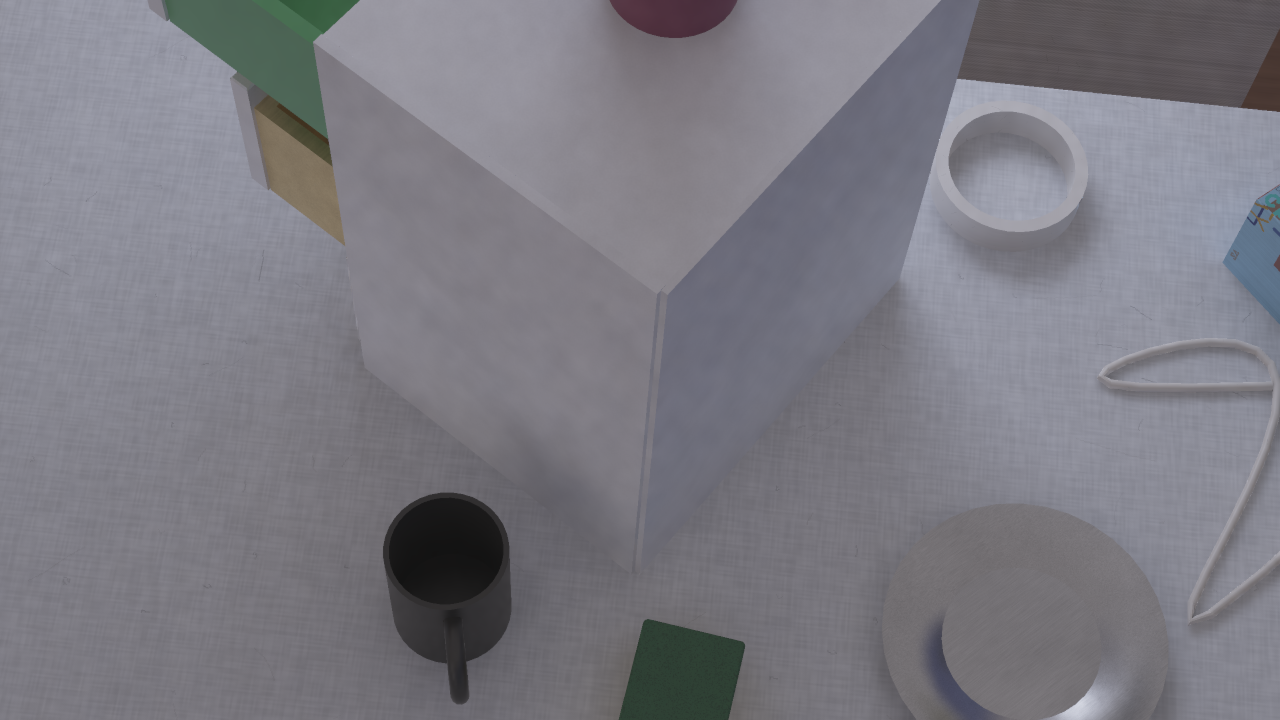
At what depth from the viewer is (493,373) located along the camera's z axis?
46.93 inches

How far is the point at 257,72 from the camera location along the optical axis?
3.731 feet

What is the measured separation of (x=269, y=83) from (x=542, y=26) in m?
0.168

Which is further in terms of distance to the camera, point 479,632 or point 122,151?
point 122,151

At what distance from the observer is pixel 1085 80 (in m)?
1.999

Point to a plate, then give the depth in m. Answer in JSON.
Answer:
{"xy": [1023, 621], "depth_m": 1.271}

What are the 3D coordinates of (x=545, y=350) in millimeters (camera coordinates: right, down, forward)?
(-46, -5, 1119)

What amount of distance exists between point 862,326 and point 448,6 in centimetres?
40.1

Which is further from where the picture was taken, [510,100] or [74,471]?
[74,471]

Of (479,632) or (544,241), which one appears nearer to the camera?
(544,241)

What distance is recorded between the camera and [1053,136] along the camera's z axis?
4.583ft

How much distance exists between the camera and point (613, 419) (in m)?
1.125

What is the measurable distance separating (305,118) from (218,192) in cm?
25.5

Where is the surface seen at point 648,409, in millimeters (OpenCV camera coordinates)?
(4, 23, 1090)

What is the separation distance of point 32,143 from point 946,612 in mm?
608

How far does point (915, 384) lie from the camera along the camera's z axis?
1338mm

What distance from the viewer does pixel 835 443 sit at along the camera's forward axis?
1319mm

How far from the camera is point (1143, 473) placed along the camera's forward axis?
4.324ft
